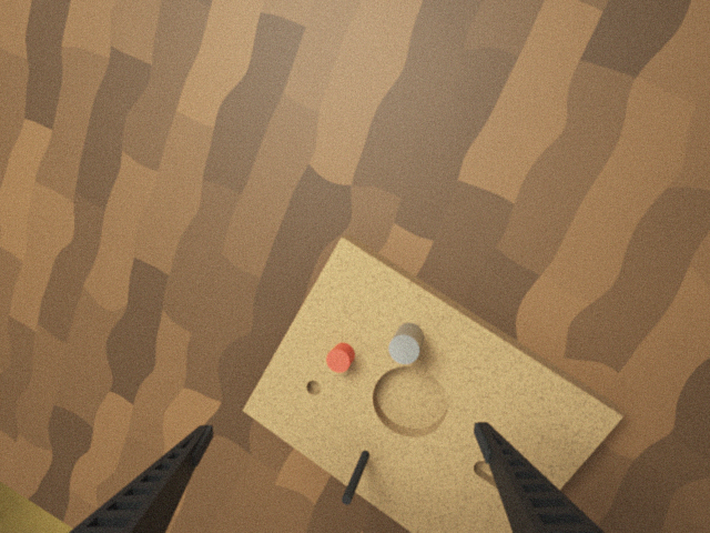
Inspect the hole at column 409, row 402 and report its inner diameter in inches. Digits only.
1.6
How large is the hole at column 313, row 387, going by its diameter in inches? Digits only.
0.3
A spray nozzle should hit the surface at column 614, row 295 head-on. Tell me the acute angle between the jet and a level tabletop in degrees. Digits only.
90
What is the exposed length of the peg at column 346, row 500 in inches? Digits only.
1.6
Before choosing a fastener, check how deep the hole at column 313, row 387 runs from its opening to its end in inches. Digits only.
0.2
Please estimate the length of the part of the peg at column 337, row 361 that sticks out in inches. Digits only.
0.4
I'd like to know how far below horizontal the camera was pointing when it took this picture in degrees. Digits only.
73
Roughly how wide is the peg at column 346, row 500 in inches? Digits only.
0.2
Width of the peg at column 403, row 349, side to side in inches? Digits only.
0.6
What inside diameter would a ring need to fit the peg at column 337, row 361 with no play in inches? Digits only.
0.5
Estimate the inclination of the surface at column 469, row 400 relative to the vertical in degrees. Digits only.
90
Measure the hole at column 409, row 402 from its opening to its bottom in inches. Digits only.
0.4
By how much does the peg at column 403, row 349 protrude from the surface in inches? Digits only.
0.8
